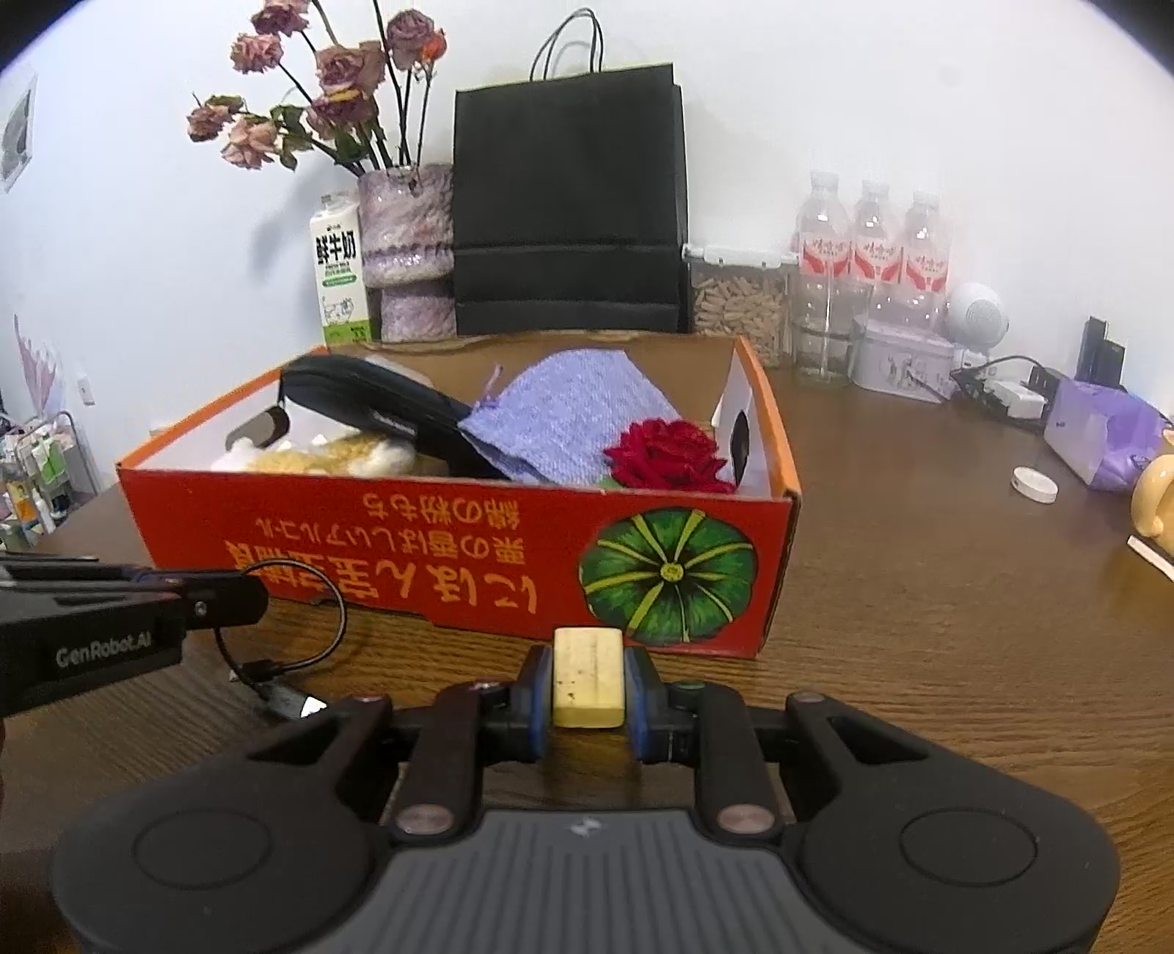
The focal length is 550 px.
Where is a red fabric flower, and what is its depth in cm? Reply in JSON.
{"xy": [658, 455], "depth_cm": 23.7}
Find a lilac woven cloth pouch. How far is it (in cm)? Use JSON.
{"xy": [548, 428], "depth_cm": 25.8}
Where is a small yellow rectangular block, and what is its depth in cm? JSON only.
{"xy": [588, 654], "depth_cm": 12.4}
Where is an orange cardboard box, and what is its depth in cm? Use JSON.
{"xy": [687, 571], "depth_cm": 18.3}
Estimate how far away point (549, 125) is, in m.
0.468
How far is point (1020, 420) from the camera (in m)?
0.453
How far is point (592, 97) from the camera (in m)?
0.439
